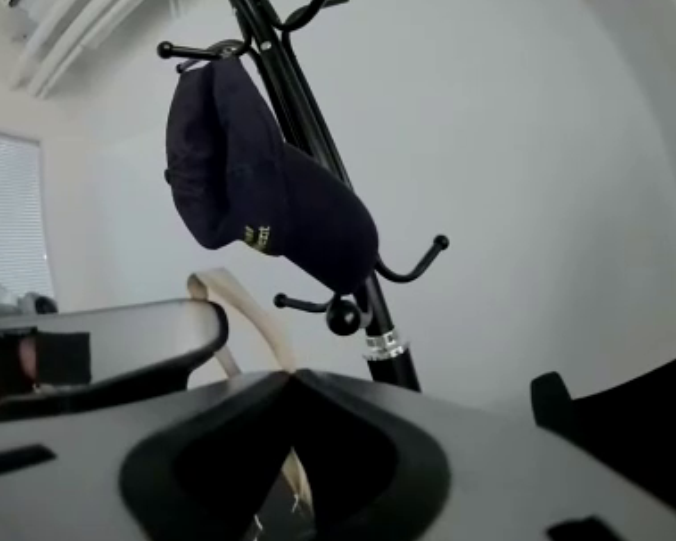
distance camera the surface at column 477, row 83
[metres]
0.746 m
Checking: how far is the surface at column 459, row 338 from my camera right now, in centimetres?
87.8 cm
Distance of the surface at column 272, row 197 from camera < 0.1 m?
no
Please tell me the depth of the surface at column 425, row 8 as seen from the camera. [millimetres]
718 mm
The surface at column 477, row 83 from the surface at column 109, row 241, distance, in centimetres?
188.5 cm
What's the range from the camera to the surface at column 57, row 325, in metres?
0.068 m
